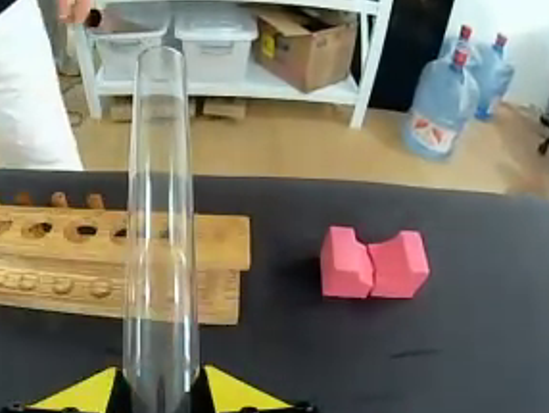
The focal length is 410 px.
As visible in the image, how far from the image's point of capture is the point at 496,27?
73.34 inches

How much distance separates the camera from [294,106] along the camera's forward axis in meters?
1.797

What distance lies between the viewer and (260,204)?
37.5cm

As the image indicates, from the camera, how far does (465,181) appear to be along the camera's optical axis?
1.655 metres

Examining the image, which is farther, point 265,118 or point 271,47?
point 265,118

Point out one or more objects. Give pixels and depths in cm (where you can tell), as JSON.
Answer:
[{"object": "long clear test tube", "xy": [162, 356]}, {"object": "wooden tube rack", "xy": [79, 260]}, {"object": "pink block", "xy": [361, 264], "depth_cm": 31.2}]

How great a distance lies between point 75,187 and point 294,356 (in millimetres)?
252

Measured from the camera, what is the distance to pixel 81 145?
152.3 centimetres

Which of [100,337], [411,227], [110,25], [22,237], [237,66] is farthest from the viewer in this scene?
[237,66]

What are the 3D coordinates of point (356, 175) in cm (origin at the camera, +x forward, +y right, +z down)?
(156.6, 32.2, -11.9)

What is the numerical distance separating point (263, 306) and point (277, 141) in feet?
4.487

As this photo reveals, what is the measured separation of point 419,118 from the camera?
1.634 meters

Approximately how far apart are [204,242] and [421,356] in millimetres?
201

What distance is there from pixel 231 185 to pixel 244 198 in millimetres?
20

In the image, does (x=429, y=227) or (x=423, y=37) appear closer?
(x=429, y=227)

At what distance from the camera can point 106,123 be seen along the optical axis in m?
1.620

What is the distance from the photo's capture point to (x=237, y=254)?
234 mm

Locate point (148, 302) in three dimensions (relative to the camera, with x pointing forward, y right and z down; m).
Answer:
(0.105, -0.034, 0.026)
